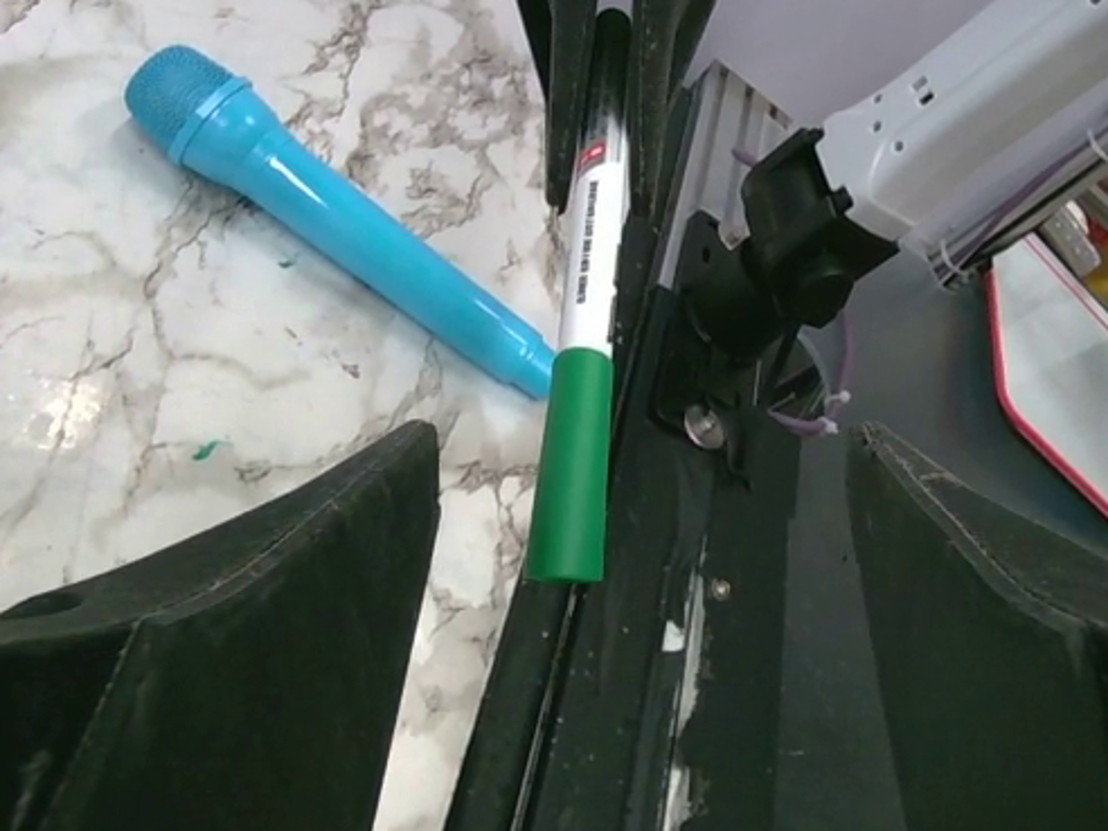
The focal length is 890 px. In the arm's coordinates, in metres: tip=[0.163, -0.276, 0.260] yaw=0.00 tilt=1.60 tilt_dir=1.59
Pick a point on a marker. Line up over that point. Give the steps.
Marker: pixel (573, 480)
Going straight down, the gripper lands at: (241, 782)
Offset right in the image: about -0.011 m, ignoring height (the point only appears right of the landing spot because of the viewpoint)
Offset up in the image: about -0.009 m, ignoring height (the point only appears above the landing spot because of the viewpoint)
Image right, in the arm's axes = (cos(yaw), sin(yaw)) = (cos(0.00), sin(0.00)) = (1.000, 0.000)
Image up, in the arm's axes = (-sin(yaw), cos(yaw)) = (0.000, 1.000)
Move = offset right * image right + offset up * image up = -0.011 * (1.000, 0.000) + (-0.009) * (0.000, 1.000) = (-0.011, -0.009) m
New position = tip + move = (0.163, -0.276) + (-0.011, -0.009) = (0.152, -0.285) m
Distance to move = sqrt((-0.011)^2 + (-0.009)^2) = 0.014 m
Already lined up (within 0.02 m)? 0.014 < 0.02, so yes
